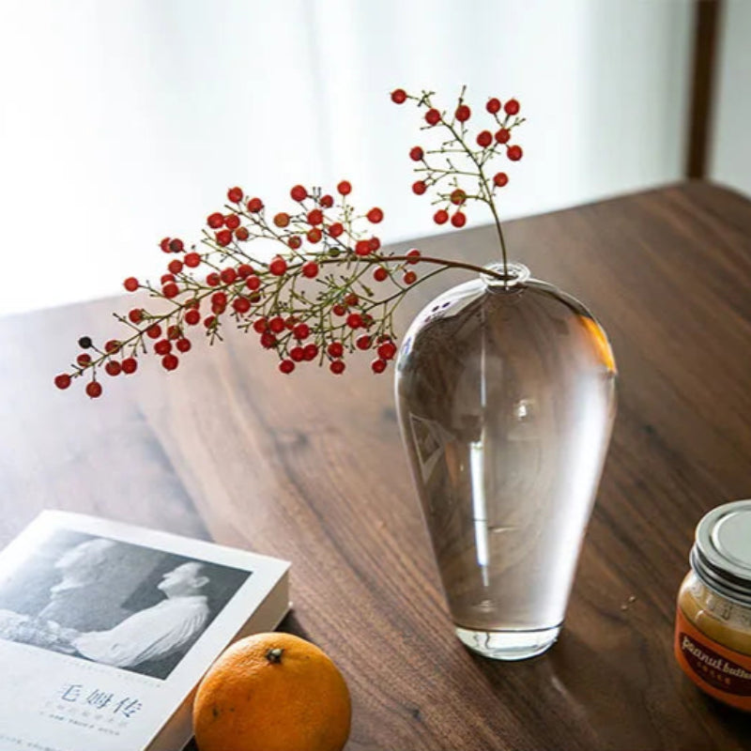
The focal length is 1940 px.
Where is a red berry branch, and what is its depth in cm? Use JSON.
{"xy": [306, 266], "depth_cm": 104.2}
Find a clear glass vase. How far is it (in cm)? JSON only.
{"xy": [506, 450], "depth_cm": 110.7}
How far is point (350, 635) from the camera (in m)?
1.208
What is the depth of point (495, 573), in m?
1.152
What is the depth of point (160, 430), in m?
1.421
